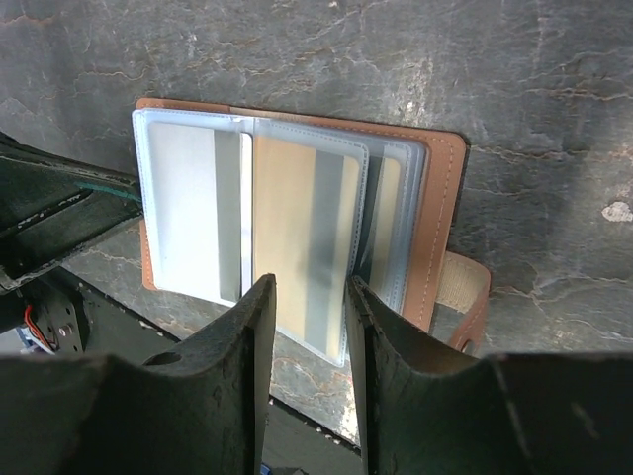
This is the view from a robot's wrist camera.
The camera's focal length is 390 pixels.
front-most of the spot at pixel (456, 327), the spot at pixel (527, 165)	The spot at pixel (527, 165).
the spot at pixel (154, 104) range from camera	19.7 cm.
camera depth of the spot at pixel (370, 427)	8.6 cm.
nearest pick (the spot at pixel (557, 182), the spot at pixel (303, 29))	The spot at pixel (557, 182).
